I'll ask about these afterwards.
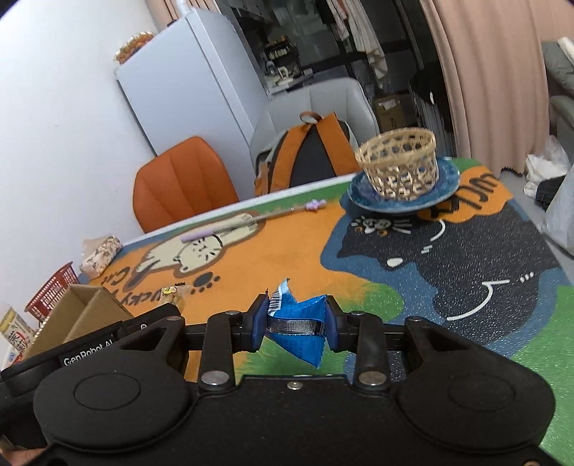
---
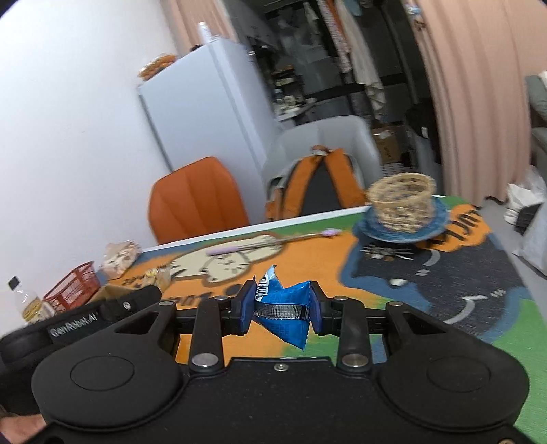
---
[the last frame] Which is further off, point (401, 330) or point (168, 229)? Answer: point (168, 229)
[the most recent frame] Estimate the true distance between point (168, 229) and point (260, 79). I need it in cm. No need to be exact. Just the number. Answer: 105
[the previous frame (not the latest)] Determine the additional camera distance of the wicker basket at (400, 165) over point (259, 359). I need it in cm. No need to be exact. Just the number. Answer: 5
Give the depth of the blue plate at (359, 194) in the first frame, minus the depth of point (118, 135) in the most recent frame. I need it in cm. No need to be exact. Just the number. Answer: -65
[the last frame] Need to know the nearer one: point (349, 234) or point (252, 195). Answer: point (349, 234)
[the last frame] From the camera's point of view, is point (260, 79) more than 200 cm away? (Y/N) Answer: N.
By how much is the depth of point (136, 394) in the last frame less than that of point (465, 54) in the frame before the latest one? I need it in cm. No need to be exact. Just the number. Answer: 92
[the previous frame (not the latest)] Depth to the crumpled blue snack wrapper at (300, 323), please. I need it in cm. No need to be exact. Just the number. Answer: 13
